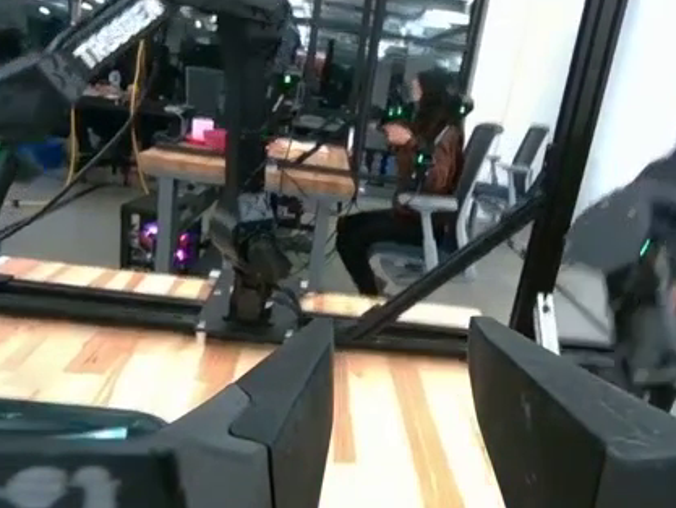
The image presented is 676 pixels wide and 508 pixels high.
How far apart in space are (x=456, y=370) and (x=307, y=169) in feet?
4.391

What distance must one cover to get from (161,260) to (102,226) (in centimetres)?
161.9

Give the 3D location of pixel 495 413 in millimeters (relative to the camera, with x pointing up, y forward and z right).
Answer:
(-28, 90, 27)

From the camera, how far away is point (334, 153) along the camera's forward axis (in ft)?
7.198

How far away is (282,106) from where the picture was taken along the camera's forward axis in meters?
0.587

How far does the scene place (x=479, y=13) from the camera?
373.1 cm

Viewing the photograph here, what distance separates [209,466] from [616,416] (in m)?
0.051

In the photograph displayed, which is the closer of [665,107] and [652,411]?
[652,411]

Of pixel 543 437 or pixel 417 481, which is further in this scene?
pixel 417 481

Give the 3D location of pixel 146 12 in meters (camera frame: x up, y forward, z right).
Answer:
(0.225, 0.491, -0.178)

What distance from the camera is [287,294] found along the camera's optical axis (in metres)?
0.710

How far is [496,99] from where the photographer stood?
3.731 metres

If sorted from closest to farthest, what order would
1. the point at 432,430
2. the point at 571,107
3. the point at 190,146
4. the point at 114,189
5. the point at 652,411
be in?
the point at 652,411, the point at 432,430, the point at 571,107, the point at 190,146, the point at 114,189

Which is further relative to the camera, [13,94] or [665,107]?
[665,107]

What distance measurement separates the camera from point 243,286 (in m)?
0.659

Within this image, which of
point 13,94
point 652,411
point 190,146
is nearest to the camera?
point 652,411

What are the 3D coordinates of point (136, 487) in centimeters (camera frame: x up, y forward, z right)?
(-1.6, 3.6, -1.4)

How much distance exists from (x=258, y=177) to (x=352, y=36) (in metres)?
3.094

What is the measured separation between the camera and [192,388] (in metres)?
0.560

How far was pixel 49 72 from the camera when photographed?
449 mm

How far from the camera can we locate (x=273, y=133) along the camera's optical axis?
1.955 feet

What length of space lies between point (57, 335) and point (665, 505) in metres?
0.681

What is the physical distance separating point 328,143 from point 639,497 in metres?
2.362
